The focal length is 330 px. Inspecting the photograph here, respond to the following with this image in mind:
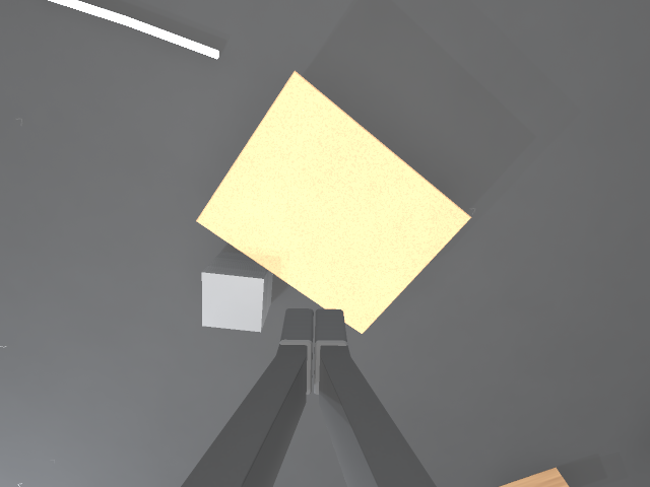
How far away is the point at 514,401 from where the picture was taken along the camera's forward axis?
0.311 metres

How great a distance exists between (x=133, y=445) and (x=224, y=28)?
15.46 inches

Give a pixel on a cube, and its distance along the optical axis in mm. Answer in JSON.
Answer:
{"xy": [236, 292], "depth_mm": 231}

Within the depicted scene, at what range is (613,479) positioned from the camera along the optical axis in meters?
0.341

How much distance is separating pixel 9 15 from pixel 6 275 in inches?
7.77

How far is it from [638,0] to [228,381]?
0.420 m

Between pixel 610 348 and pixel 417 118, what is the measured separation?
10.57 inches

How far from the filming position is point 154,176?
249 mm

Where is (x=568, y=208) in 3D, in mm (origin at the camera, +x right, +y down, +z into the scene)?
(187, -27, 252)

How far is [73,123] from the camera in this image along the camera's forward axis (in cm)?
23.7

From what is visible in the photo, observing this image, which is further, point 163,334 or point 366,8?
point 163,334

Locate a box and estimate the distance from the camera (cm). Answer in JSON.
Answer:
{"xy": [330, 207], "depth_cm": 22.0}

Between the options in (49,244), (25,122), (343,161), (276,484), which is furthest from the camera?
(276,484)

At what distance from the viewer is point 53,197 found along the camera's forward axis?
0.837ft

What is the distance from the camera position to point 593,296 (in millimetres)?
275

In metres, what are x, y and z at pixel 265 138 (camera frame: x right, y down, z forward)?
(-0.037, -0.066, 0.206)

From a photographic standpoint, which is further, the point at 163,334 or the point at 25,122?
the point at 163,334

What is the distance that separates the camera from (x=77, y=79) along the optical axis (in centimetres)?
22.8

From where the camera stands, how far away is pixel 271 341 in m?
0.294
